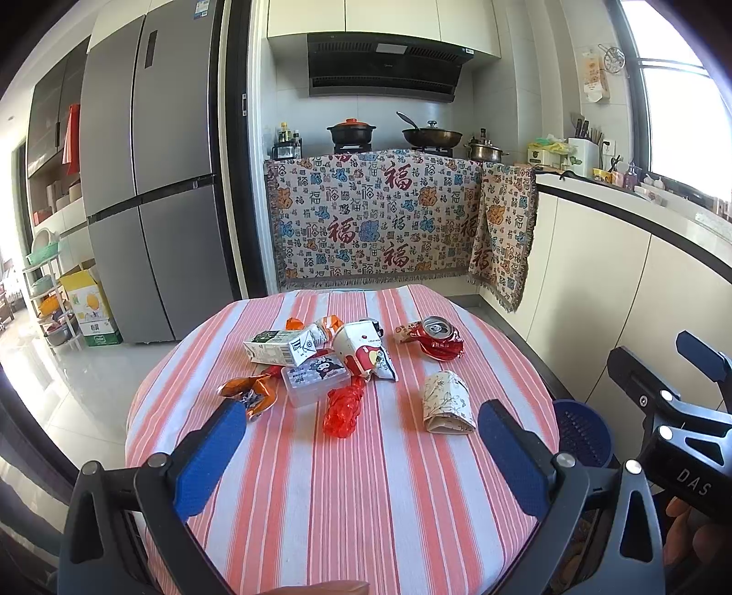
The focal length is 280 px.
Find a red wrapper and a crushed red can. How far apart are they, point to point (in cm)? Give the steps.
Red wrapper: at (342, 410), depth ≈ 30.9 cm
Crushed red can: at (437, 339), depth ≈ 43.5 cm
Gap across the image ≈ 15.9 cm
Depth gap = 43.5 − 30.9 = 12.6 cm
Straight-line distance = √(gap across the image² + depth gap²) = √(15.9² + 12.6²) = 20.3 cm
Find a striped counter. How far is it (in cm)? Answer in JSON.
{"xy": [348, 504], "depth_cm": 24.8}
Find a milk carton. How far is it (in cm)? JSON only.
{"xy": [279, 348], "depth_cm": 38.3}
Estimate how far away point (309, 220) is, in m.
1.124
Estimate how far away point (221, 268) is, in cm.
112.2
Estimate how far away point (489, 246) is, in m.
1.183
